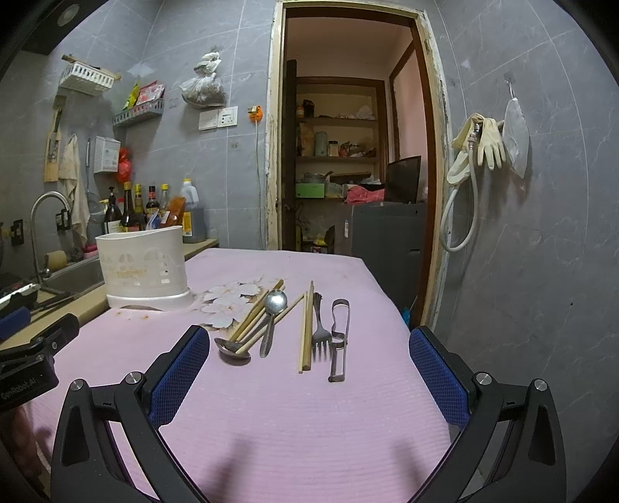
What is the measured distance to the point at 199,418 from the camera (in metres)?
0.150

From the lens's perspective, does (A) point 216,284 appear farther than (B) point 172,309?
Yes

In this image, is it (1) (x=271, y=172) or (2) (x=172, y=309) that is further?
(1) (x=271, y=172)

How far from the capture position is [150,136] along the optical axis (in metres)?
0.819

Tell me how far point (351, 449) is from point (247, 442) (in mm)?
77

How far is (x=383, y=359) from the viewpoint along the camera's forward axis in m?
0.233

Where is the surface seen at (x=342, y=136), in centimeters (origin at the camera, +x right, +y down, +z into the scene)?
(34.0, -115.5, 202.1)

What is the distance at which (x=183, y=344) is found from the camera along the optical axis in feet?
0.281

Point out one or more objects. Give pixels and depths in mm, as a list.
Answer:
- fork (319, 328): 296 mm
- ladle (233, 350): 236 mm
- peeler (339, 340): 272 mm
- spoon (272, 309): 338 mm

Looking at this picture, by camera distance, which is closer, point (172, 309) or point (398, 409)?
point (398, 409)

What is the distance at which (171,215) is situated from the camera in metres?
0.784

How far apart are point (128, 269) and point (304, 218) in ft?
6.392

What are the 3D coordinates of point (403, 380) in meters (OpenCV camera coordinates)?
(0.094, 0.120, 0.197)

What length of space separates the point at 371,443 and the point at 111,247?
0.434m

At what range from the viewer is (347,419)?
0.522 ft

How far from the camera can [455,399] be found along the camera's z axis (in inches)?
2.37

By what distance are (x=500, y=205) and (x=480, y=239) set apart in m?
0.174

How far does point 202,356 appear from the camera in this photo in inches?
3.79
